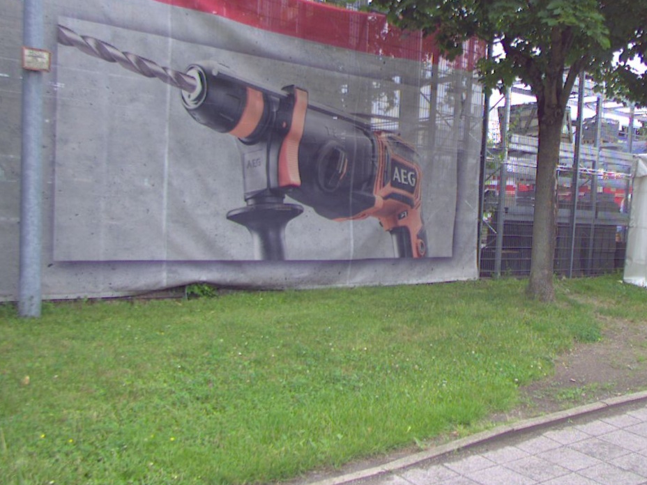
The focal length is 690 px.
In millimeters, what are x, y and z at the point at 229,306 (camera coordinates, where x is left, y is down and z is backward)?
(1020, 687, -7784)

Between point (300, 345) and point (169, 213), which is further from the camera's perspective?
point (169, 213)

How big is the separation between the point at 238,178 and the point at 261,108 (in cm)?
92

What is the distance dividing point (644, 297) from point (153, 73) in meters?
7.56

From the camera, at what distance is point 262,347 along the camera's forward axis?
6.02m

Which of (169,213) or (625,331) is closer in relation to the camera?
(625,331)

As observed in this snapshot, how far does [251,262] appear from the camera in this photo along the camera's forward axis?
8.97 metres

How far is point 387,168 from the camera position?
33.3ft

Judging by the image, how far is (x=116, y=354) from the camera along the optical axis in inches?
220

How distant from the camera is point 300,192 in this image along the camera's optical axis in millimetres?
9395

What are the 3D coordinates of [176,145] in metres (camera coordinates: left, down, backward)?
(1.73, -1.10, -8.41)

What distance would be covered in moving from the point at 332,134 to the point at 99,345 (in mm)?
4766

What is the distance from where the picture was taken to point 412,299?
27.9ft

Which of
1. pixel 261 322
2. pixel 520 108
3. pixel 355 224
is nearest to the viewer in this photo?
pixel 261 322

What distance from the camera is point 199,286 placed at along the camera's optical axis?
864 centimetres

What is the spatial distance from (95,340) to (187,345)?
0.82 m

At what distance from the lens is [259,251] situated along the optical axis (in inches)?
357

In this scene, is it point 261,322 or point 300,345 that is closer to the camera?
point 300,345

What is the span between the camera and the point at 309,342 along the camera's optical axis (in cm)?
621

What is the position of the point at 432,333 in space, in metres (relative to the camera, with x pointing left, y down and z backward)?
(-1.07, 0.86, -6.68)

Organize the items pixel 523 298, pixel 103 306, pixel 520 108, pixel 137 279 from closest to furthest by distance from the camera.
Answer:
pixel 103 306 → pixel 137 279 → pixel 523 298 → pixel 520 108

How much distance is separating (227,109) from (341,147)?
5.61 ft

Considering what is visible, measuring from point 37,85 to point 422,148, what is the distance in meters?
5.37
